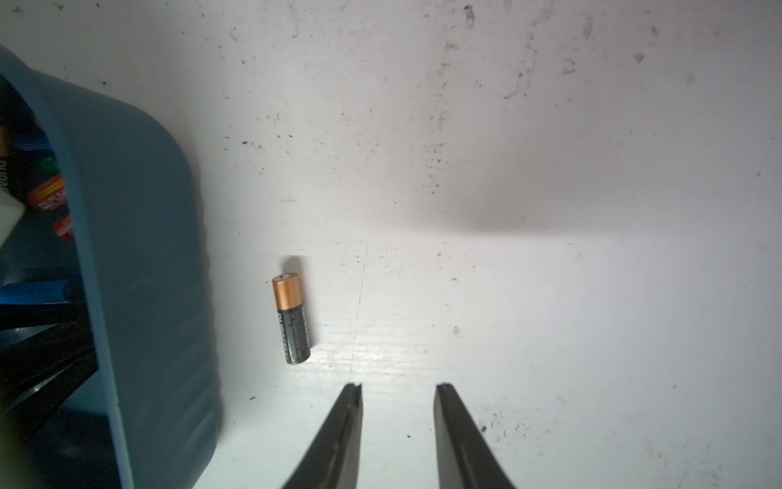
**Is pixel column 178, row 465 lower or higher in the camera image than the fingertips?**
lower

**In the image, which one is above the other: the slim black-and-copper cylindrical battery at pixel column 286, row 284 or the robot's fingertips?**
the slim black-and-copper cylindrical battery at pixel column 286, row 284

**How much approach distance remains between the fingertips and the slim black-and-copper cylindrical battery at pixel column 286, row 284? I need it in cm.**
approx. 6.0 cm

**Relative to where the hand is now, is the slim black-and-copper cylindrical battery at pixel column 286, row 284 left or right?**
left

